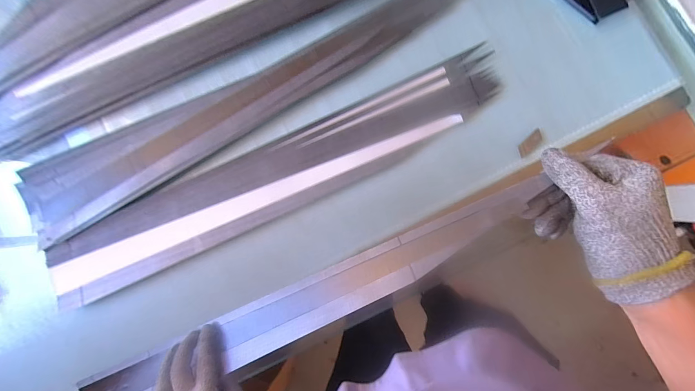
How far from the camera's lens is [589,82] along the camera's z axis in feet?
1.45

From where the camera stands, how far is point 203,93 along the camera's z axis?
20.87 inches

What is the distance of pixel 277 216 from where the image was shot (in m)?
0.48

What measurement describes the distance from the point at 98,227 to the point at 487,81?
71.0 cm

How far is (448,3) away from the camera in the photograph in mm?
474

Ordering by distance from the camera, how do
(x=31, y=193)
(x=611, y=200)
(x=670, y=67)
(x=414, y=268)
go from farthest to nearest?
1. (x=31, y=193)
2. (x=670, y=67)
3. (x=414, y=268)
4. (x=611, y=200)

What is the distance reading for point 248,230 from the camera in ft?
1.58

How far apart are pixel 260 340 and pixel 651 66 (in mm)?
669

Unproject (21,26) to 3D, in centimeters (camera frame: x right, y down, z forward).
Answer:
(-66.9, -34.7, 60.2)

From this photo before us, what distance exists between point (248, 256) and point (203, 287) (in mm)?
110

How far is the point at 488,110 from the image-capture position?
454mm

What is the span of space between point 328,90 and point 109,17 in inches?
18.62

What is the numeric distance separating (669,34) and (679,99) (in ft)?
0.33

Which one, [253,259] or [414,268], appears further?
[253,259]

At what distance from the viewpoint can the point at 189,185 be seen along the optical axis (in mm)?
484

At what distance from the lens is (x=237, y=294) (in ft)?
1.76

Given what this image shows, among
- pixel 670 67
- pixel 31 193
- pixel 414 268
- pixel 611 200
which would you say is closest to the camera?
pixel 611 200

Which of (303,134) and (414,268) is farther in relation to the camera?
(303,134)

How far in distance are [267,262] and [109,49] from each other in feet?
1.65

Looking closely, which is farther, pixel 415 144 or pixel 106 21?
pixel 106 21

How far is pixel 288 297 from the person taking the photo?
0.35m

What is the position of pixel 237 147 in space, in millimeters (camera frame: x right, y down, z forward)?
(-187, -81, 497)

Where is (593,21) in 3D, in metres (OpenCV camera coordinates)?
(0.369, -0.261, 0.440)
